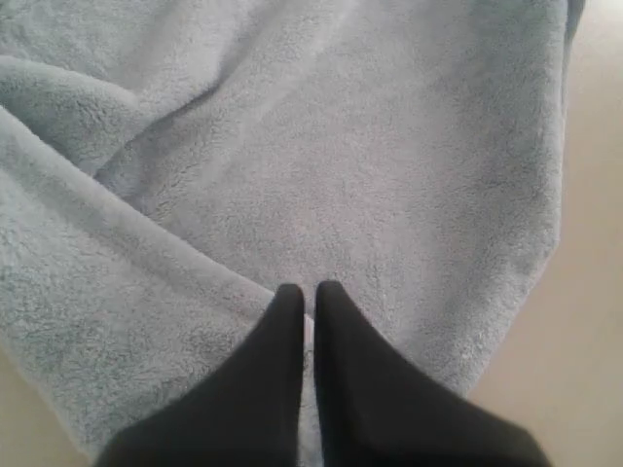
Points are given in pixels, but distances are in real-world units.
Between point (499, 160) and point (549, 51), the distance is 7.3 cm.
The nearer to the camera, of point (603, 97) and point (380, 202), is point (380, 202).
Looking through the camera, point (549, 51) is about 29.8 cm away.
